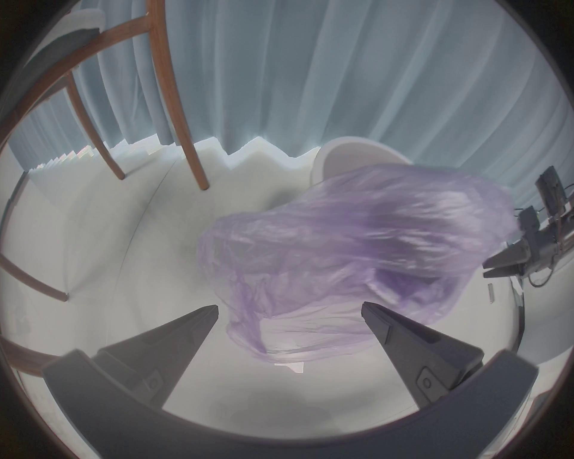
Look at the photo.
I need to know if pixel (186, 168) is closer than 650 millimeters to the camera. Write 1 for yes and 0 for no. 1
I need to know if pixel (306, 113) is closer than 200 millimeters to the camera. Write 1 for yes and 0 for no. 0
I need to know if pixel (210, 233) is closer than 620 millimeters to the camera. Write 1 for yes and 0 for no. 1
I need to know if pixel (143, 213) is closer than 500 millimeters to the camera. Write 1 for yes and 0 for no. 1
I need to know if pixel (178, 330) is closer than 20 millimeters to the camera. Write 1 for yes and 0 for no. 0
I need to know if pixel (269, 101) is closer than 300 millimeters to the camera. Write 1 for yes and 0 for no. 0
